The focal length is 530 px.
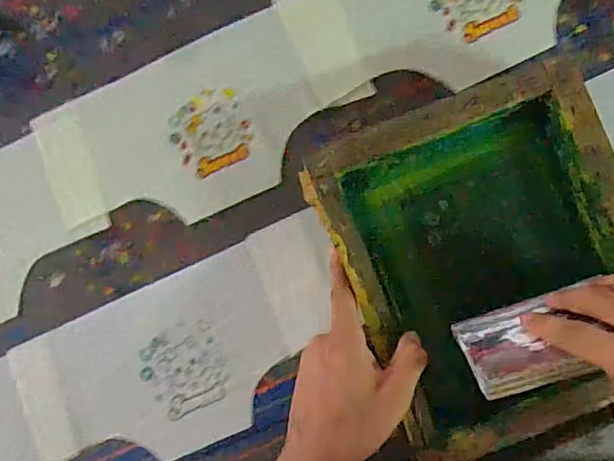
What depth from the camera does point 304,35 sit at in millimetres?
512

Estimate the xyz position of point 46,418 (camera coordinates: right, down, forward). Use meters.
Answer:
(-0.245, 0.180, 0.535)

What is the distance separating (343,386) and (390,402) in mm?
36

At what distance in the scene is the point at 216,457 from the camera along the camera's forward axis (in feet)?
1.57

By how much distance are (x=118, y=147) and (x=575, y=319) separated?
44.3 cm

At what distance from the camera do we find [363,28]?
1.634 feet

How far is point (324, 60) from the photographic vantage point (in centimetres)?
50.2

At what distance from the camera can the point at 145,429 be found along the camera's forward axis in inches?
19.58

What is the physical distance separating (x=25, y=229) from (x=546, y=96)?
1.611 feet

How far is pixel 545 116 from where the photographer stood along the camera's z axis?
1.332ft

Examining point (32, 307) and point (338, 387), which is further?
point (32, 307)

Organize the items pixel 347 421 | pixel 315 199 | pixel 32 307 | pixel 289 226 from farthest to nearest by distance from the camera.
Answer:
pixel 32 307
pixel 289 226
pixel 315 199
pixel 347 421

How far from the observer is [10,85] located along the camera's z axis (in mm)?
582

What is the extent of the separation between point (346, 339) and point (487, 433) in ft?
0.42

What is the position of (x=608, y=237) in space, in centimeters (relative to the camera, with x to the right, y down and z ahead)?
(23.4, 0.6, 39.2)

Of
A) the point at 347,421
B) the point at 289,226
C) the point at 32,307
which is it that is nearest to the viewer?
the point at 347,421

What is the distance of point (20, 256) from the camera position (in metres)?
0.55

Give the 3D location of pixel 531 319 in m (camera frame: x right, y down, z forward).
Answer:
(0.163, 0.064, 0.370)

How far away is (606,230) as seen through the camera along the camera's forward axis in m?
0.39

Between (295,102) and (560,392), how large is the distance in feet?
1.10

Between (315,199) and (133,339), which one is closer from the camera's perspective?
(315,199)

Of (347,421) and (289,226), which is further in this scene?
(289,226)

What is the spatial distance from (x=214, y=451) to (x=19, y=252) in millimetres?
272
